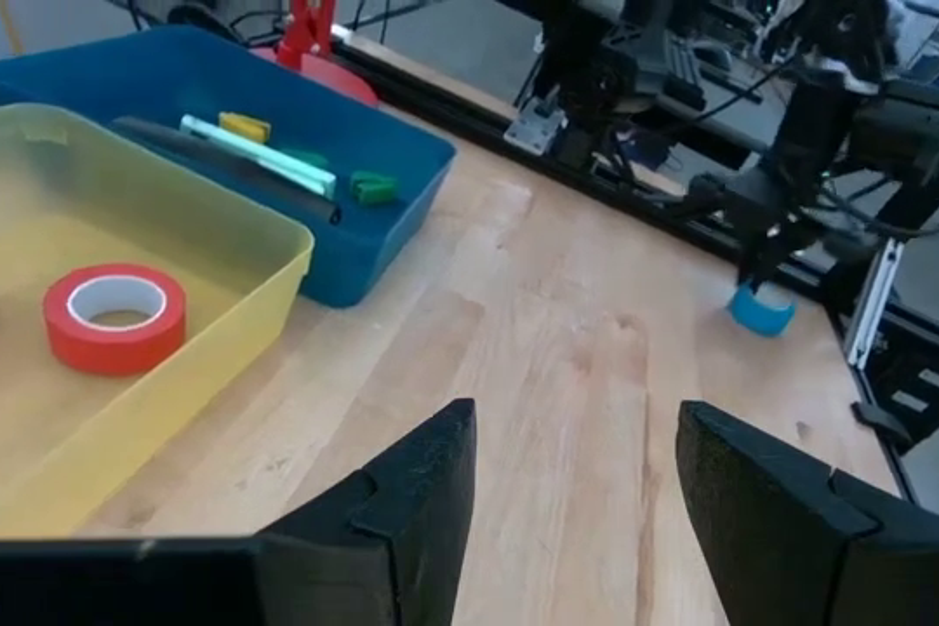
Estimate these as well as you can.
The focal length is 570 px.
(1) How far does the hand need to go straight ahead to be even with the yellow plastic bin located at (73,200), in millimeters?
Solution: 259 millimeters more.
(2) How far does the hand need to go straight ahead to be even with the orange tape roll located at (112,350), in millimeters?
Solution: 155 millimeters more.
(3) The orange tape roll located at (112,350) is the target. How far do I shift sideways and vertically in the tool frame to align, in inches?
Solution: Shift 8.3 inches to the left and 2.1 inches down.
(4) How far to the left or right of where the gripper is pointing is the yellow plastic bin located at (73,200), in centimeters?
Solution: Just about 29.4 centimeters to the left.
